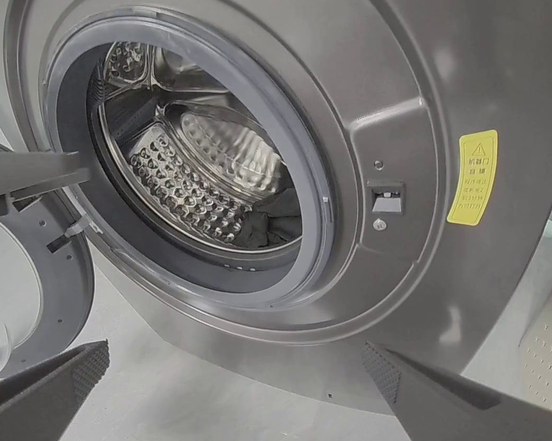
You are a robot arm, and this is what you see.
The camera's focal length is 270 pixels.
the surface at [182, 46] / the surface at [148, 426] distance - 0.68m
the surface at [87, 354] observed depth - 0.07m
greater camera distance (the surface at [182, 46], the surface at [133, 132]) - the surface at [133, 132]
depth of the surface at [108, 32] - 0.13m
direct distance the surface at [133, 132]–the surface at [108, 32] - 0.36m
